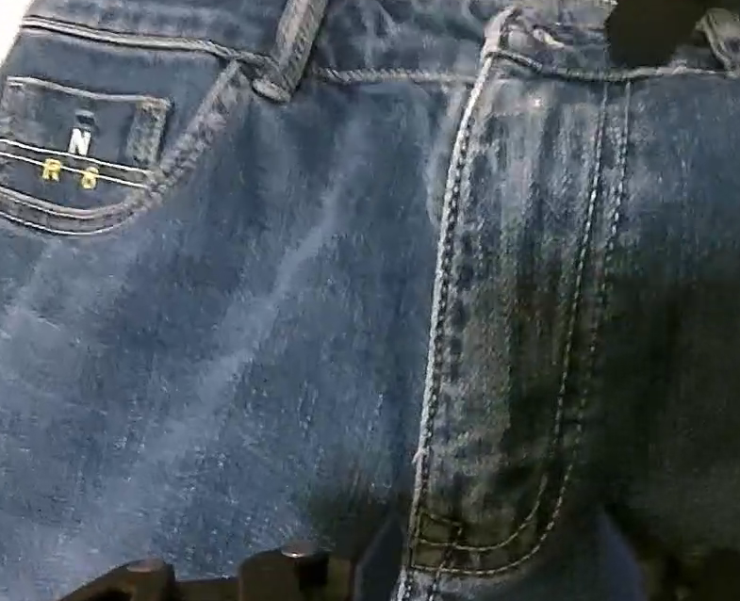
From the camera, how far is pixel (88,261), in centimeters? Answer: It's 20 cm away.
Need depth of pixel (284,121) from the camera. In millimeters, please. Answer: 202 mm from the camera.
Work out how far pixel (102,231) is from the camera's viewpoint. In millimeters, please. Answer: Roughly 205 mm from the viewpoint.
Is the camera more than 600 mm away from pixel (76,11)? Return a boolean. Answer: false
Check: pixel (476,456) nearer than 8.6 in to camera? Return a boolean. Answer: true
